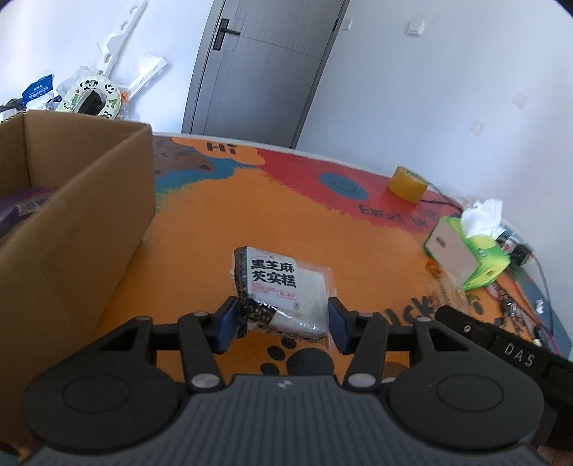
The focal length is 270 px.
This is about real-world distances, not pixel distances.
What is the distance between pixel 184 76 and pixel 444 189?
157.4 cm

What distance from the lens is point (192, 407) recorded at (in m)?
0.048

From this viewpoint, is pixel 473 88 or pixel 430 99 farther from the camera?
pixel 430 99

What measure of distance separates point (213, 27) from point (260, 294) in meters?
1.764

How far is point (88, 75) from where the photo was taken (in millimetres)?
935

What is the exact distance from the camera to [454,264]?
0.299 m

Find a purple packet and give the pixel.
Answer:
(22, 208)

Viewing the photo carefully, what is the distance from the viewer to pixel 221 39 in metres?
1.287

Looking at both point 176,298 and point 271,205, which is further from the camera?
point 271,205

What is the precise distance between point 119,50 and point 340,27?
1441 mm

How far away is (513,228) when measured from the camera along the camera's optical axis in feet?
1.709

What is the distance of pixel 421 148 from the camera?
89.1cm

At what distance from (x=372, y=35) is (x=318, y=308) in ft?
5.145

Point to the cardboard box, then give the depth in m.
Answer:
(72, 222), 0.085 m

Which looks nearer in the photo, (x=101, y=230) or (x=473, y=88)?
(x=101, y=230)

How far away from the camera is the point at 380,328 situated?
91 millimetres

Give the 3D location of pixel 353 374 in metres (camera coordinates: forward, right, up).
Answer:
(0.063, 0.018, -0.036)

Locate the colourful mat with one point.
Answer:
(201, 222)

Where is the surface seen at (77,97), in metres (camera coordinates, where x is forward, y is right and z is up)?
(0.954, -1.120, 0.766)

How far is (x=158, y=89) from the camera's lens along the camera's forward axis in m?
1.364
